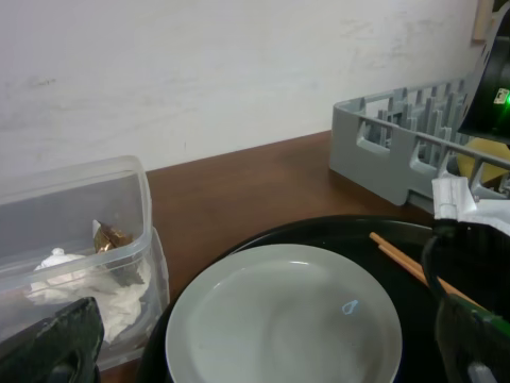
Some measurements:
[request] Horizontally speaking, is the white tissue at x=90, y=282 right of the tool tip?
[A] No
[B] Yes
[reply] A
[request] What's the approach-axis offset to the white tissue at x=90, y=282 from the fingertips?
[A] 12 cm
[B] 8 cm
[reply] A
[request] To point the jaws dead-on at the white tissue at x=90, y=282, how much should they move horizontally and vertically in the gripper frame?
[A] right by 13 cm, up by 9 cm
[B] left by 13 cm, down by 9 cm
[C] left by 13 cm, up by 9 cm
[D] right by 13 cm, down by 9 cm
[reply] B
